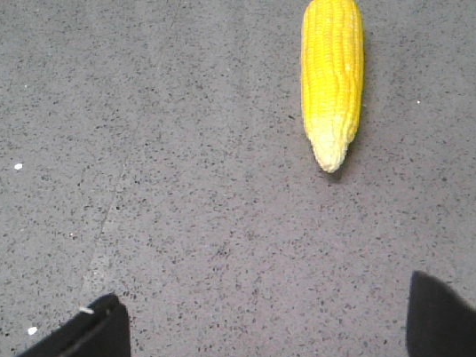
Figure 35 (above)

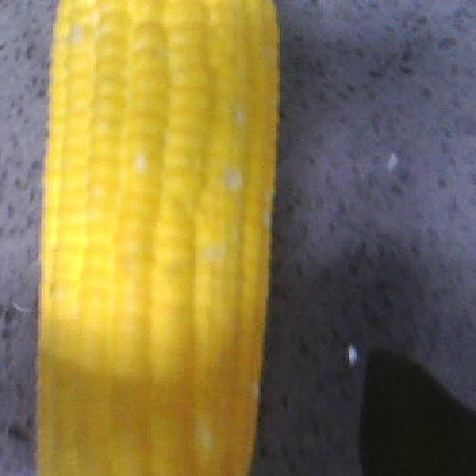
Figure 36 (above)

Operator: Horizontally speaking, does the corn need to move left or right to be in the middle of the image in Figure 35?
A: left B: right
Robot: A
